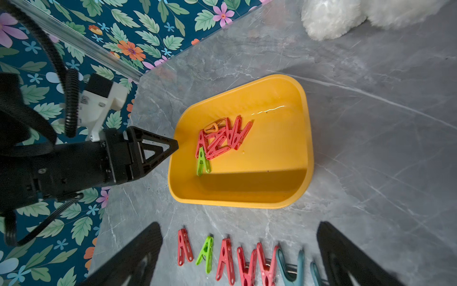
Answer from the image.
Can you tell me the distance from the gripper's fingers to the green clothespin at x=207, y=249?
A: 232 mm
B: 499 mm
Answer:
A
Looking at the gripper, is the red plastic clothespin at x=267, y=270 off to its left or its right?
A: left
B: right
Answer:
B
Forward distance along the gripper's pointing direction, fingertips to the red plastic clothespin at x=267, y=270?
A: 120 mm
B: 56 mm
Answer:
B
